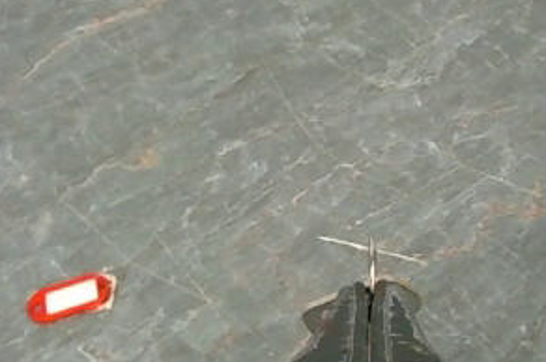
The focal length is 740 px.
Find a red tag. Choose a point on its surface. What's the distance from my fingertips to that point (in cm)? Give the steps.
Where the fingertips would meet: pixel (371, 296), depth ≈ 14.9 cm
Red tag: pixel (88, 293), depth ≈ 43.0 cm
Ahead = object depth - fingertip depth = 43.0 - 14.9 = 28.1 cm
Right of the fingertips ≈ -16.9 cm
Down from the fingertips ≈ 3.4 cm
Straight-line distance = √(ahead² + right² + down²) = √(28.1² + (-16.9)² + 3.4²) = 33.0 cm
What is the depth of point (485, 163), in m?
0.480
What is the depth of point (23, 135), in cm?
50.5
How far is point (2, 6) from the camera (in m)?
0.580
